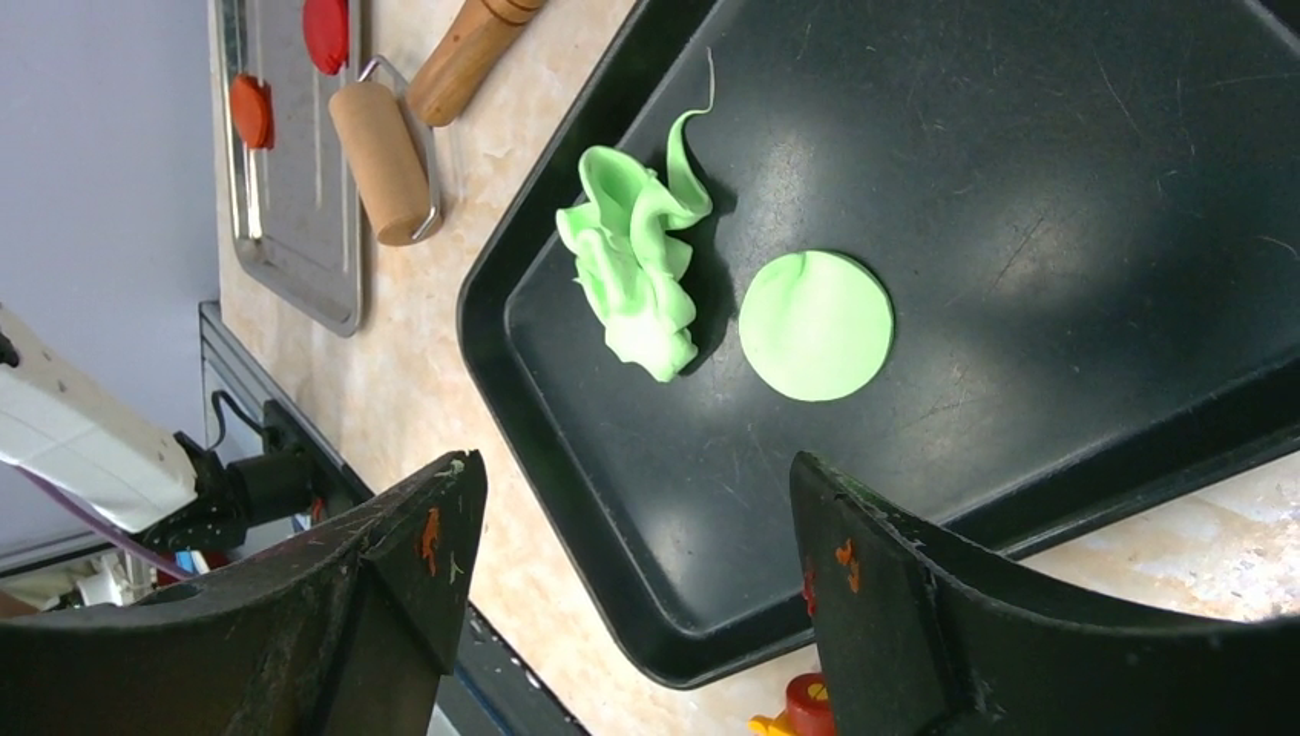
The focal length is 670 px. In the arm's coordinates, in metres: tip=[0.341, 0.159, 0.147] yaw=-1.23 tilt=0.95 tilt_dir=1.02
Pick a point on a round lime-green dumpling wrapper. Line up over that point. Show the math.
Round lime-green dumpling wrapper: pixel (814, 307)
Spot straight below the gripper: (866, 381)
Error right in the image ≈ -0.020 m
Error up in the image ≈ 0.026 m
Image right, in the arm's axes = (cos(yaw), sin(yaw)) = (cos(-1.23), sin(-1.23)) = (0.334, -0.942)
Image up, in the arm's axes = (-sin(yaw), cos(yaw)) = (0.942, 0.334)
Move = error right · image right + error up · image up = -0.020 · (0.334, -0.942) + 0.026 · (0.942, 0.334) = (0.018, 0.028) m
Goal = tip + move = (0.341, 0.159) + (0.018, 0.028) = (0.359, 0.187) m
Distance to move = √(0.018² + 0.028²) = 0.033 m
Lined up already (within 0.02 m)? 0.033 ≥ 0.02, so no
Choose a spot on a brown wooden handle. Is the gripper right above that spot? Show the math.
Brown wooden handle: pixel (466, 46)
Spot straight below the gripper: (866, 381)
Error right in the image ≈ -0.207 m
Error up in the image ≈ 0.147 m
Image right, in the arm's axes = (cos(yaw), sin(yaw)) = (cos(-1.23), sin(-1.23)) = (0.334, -0.942)
Image up, in the arm's axes = (-sin(yaw), cos(yaw)) = (0.942, 0.334)
Move = error right · image right + error up · image up = -0.207 · (0.334, -0.942) + 0.147 · (0.942, 0.334) = (0.069, 0.244) m
Goal = tip + move = (0.341, 0.159) + (0.069, 0.244) = (0.410, 0.403) m
Distance to move = √(0.069² + 0.244²) = 0.254 m
Lined up (within 0.02 m)? 0.254 ≥ 0.02, so no
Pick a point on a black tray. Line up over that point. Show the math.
Black tray: pixel (1035, 152)
Spot straight below the gripper: (866, 381)
Error right in the image ≈ 0.049 m
Error up in the image ≈ 0.078 m
Image right, in the arm's axes = (cos(yaw), sin(yaw)) = (cos(-1.23), sin(-1.23)) = (0.334, -0.942)
Image up, in the arm's axes = (-sin(yaw), cos(yaw)) = (0.942, 0.334)
Move = error right · image right + error up · image up = 0.049 · (0.334, -0.942) + 0.078 · (0.942, 0.334) = (0.090, -0.020) m
Goal = tip + move = (0.341, 0.159) + (0.090, -0.020) = (0.431, 0.139) m
Distance to move = √(0.090² + (-0.020)²) = 0.092 m
Lined up already (within 0.02 m)? 0.092 ≥ 0.02, so no
